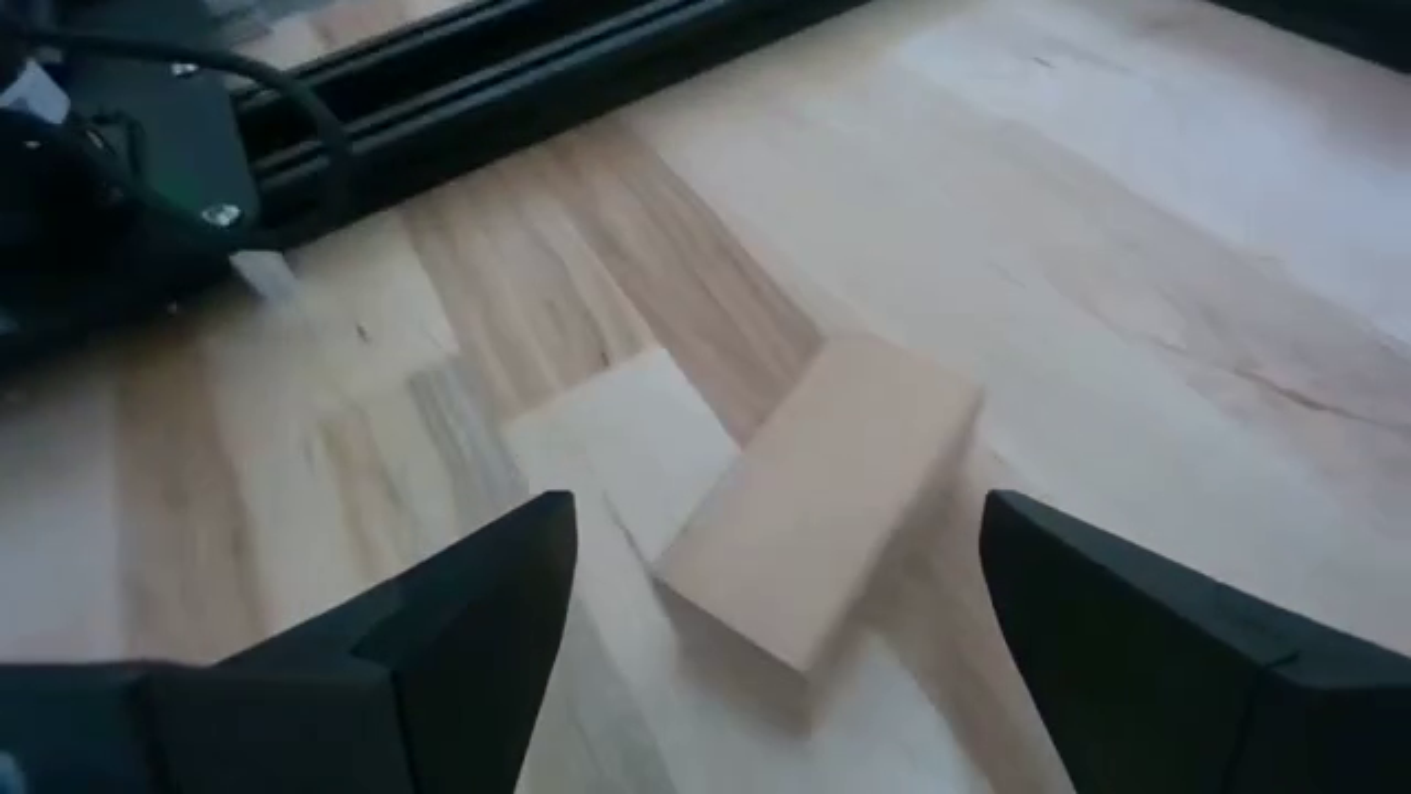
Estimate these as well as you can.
The real-world width of the pale wooden block at <772, 559> is close to 0.03 m.
